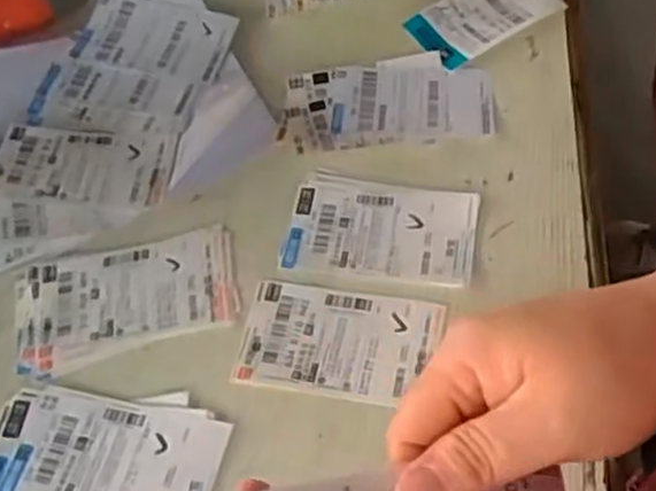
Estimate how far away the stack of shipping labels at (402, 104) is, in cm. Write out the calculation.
Opposite edges: (283, 111), (494, 93)
Real size ≈ 17.5 cm
Size in the image = √((494 - 283)² + (111 - 93)²) = 212 px
Focal length ≈ 810 px
Distance from the camera = focal length × real size / size in the image = 810 × 17.5 / 212 = 66.9 cm
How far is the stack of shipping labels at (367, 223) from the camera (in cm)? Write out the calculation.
Opposite edges: (290, 219), (477, 239)
Real size ≈ 13.9 cm
Size in the image = √((477 - 290)² + (239 - 219)²) = 188 px
Distance from the camera = focal length × real size / size in the image = 810 × 13.9 / 188 = 59.9 cm
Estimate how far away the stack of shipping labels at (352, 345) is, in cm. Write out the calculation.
Opposite edges: (244, 324), (430, 356)
Real size ≈ 12.8 cm
Size in the image = √((430 - 244)² + (356 - 324)²) = 189 px
Distance from the camera = focal length × real size / size in the image = 810 × 12.8 / 189 = 54.9 cm
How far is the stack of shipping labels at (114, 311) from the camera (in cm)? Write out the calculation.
Opposite edges: (15, 327), (237, 281)
Real size ≈ 16.2 cm
Size in the image = √((237 - 15)² + (327 - 281)²) = 227 px
Distance from the camera = focal length × real size / size in the image = 810 × 16.2 / 227 = 57.8 cm
